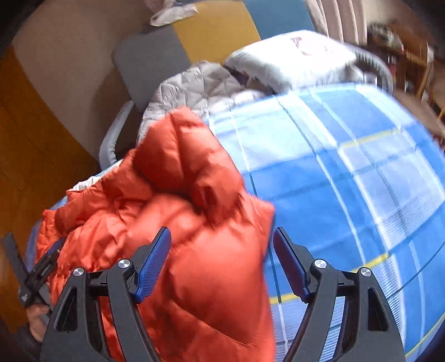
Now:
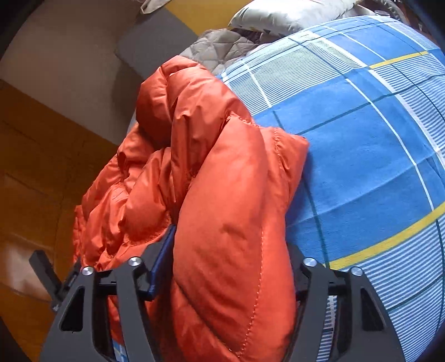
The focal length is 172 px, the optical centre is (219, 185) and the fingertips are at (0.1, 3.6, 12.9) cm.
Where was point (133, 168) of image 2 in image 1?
[131, 205]
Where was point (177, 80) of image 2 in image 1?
[192, 142]
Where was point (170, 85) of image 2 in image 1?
[184, 144]
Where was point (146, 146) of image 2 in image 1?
[144, 188]
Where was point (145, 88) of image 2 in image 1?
[155, 136]
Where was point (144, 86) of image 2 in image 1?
[154, 133]
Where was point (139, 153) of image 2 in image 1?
[137, 193]
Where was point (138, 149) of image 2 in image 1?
[136, 189]
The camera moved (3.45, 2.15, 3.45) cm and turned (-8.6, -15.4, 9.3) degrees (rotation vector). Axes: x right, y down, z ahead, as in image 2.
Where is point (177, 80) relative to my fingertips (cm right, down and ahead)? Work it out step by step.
Same point in image 1: (192, 142)
Lens distortion: too large to triangulate
Estimated depth ≈ 11.4 cm
Right of the camera ≈ -3.4 cm
Down from the camera ≈ -8.3 cm
Offset = (right, down, depth) − fingertips = (-3.4, -8.3, 11.4) − (0.1, 3.6, 12.9) = (-3.5, -11.9, -1.5) cm
If I closed now, would that point be between the fingertips? no
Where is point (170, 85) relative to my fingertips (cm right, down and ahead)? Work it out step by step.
Same point in image 1: (184, 144)
Lens distortion: too large to triangulate
Estimated depth ≈ 11.7 cm
Right of the camera ≈ -4.0 cm
Down from the camera ≈ -8.0 cm
Offset = (right, down, depth) − fingertips = (-4.0, -8.0, 11.7) − (0.1, 3.6, 12.9) = (-4.1, -11.6, -1.2) cm
If I closed now, would that point be between the fingertips? no
